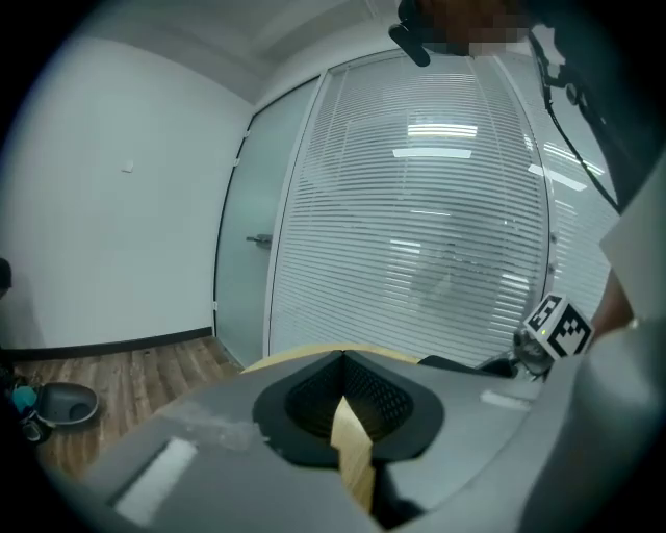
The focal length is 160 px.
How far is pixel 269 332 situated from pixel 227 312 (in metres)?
0.625

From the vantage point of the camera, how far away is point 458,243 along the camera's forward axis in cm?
41.5

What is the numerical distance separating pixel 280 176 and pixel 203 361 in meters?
1.536

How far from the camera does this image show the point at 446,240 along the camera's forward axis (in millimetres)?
433

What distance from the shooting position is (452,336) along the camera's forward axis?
41.1 centimetres

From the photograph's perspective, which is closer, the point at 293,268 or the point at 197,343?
the point at 293,268

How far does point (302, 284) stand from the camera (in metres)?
0.699

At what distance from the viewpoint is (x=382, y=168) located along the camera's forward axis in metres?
0.535

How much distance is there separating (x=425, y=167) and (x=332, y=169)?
15.28 inches

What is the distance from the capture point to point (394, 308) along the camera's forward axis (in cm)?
50.9

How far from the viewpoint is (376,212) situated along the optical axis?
548mm

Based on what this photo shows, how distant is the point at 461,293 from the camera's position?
40.7 centimetres

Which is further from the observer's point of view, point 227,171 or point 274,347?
point 227,171

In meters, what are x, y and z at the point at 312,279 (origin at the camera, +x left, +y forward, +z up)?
(0.098, 0.673, -0.048)

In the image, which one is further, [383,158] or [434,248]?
[383,158]

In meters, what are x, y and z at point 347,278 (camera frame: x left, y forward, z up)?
(-0.045, 0.598, -0.039)

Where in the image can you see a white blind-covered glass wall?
(438, 229)

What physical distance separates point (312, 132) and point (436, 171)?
675 millimetres
